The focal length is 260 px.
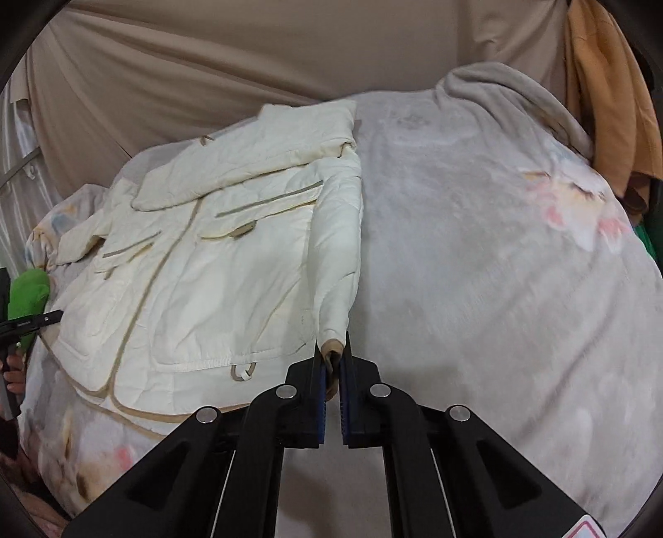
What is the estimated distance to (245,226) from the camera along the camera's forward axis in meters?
0.267

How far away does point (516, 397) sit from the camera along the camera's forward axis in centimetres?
13.3

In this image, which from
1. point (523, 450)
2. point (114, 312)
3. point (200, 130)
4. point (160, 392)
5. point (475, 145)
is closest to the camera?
point (523, 450)

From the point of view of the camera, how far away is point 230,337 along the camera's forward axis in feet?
0.637

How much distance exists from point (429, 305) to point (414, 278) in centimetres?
2.9

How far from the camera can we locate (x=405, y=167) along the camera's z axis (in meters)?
0.321

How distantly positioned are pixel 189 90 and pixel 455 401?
29.74 inches

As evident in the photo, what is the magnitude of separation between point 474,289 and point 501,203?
5.56 inches

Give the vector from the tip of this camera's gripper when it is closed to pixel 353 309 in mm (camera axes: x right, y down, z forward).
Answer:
(14, -11, 75)

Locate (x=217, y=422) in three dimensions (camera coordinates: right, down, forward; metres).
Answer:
(-0.034, 0.042, 0.061)

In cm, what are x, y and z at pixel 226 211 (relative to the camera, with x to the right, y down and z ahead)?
(-14.1, -8.7, 30.7)

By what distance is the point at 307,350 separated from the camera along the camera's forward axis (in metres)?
0.177

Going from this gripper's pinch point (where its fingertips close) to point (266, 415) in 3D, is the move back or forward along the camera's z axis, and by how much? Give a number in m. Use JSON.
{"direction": "back", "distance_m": 0.065}

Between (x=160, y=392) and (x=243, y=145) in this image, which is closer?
(x=160, y=392)

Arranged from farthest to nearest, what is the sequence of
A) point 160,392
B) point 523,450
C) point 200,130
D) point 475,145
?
point 200,130 → point 475,145 → point 160,392 → point 523,450

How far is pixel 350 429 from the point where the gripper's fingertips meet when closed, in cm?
6.5

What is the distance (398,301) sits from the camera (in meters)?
0.202

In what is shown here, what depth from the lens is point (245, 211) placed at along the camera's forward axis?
0.956 ft

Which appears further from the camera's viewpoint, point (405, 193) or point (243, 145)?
point (243, 145)

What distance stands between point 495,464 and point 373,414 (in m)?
0.041

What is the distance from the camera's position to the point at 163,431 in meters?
0.153

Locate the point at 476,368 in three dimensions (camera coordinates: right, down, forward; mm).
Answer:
(101, 64, 155)

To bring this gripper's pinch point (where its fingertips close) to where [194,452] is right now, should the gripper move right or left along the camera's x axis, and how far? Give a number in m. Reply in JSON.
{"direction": "left", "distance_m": 0.037}

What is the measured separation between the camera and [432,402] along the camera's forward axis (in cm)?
14.8

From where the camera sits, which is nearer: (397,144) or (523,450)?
(523,450)

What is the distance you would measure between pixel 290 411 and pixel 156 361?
19.8 centimetres

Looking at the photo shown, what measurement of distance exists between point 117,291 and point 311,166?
1.059 ft
